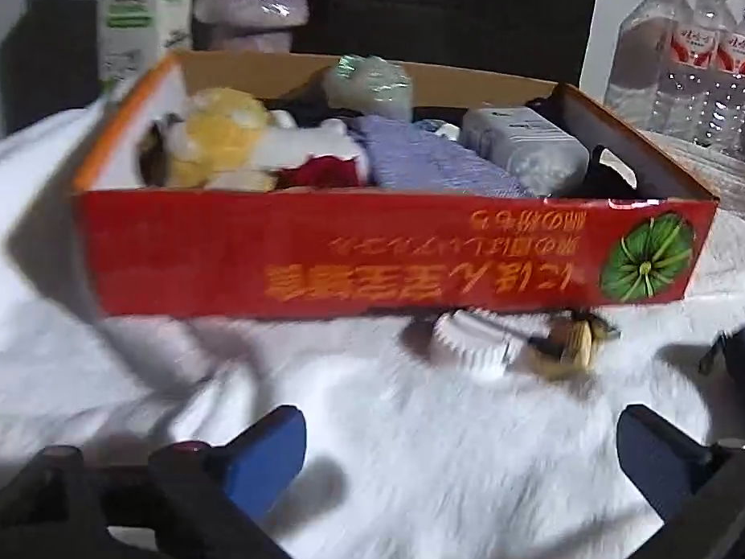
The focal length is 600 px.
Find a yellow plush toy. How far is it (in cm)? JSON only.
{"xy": [221, 138], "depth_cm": 29.8}
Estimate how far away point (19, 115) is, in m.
0.65
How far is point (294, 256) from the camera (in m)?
0.26
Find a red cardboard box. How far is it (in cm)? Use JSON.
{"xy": [390, 251], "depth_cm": 27.0}
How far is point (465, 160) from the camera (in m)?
0.38
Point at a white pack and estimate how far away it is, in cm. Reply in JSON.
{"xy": [526, 138], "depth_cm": 39.6}
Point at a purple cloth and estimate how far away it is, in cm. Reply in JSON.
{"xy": [422, 158], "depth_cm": 36.1}
